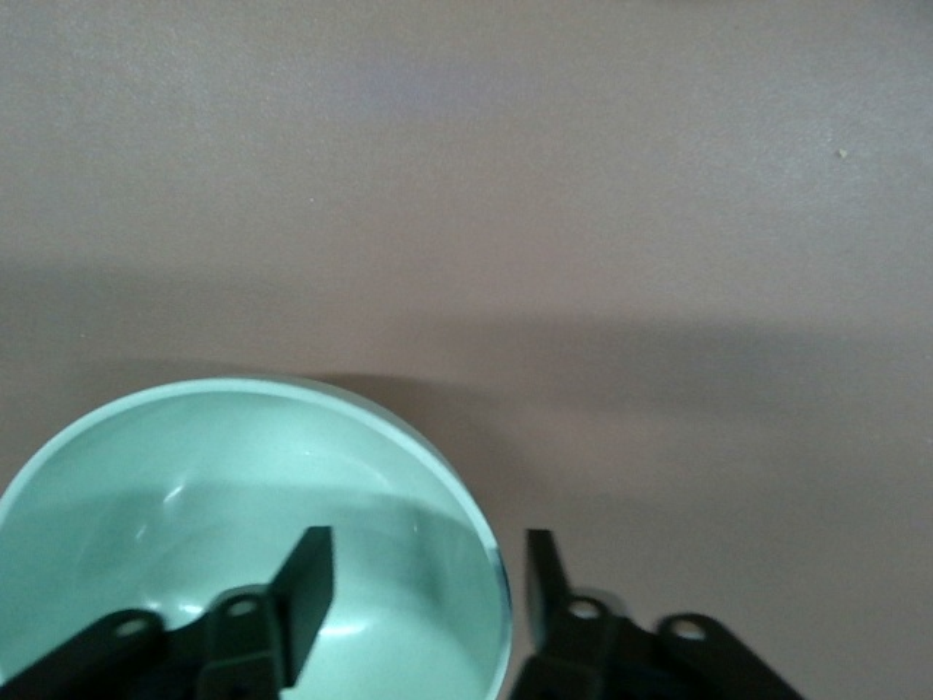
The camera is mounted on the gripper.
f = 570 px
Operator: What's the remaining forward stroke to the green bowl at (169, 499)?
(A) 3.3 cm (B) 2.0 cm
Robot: (B) 2.0 cm
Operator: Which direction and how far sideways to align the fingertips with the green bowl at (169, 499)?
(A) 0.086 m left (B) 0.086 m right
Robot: (A) 0.086 m left
